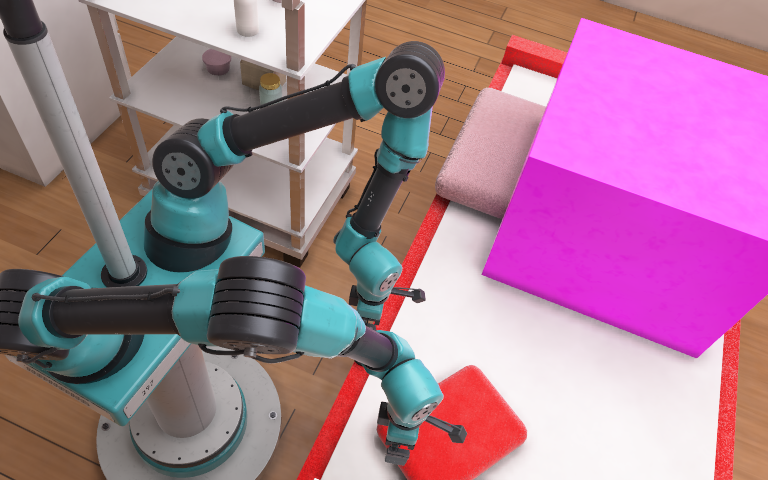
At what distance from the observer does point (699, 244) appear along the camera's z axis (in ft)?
4.465

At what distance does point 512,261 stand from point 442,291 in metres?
0.203

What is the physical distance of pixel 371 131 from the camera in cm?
281.0

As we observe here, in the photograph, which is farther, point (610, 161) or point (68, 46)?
point (68, 46)

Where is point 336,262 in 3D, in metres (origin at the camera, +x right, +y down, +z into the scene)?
(-0.179, 0.085, 2.360)

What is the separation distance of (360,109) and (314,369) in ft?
4.007

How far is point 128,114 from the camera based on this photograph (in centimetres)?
203.6

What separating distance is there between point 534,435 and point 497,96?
1109 millimetres

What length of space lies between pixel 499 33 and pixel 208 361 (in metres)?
2.349

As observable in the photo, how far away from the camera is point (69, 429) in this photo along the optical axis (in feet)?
6.205

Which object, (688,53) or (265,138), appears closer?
(265,138)

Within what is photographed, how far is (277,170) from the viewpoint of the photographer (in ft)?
7.595

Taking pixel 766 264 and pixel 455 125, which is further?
pixel 455 125

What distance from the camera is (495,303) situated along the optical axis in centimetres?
168.1

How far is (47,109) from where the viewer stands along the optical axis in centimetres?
90.3

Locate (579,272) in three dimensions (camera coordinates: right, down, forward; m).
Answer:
(0.492, 0.082, 1.573)

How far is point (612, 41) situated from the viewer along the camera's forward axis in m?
1.664

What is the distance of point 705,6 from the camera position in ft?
11.413

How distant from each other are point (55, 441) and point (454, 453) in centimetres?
124.9

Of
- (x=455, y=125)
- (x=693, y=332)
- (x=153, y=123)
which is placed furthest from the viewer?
(x=455, y=125)

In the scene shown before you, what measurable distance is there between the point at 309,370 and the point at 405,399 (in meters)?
1.126

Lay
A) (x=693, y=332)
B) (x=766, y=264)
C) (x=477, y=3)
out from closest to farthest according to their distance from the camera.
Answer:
1. (x=766, y=264)
2. (x=693, y=332)
3. (x=477, y=3)

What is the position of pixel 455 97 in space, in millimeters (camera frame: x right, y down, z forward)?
(345, -687, 3012)
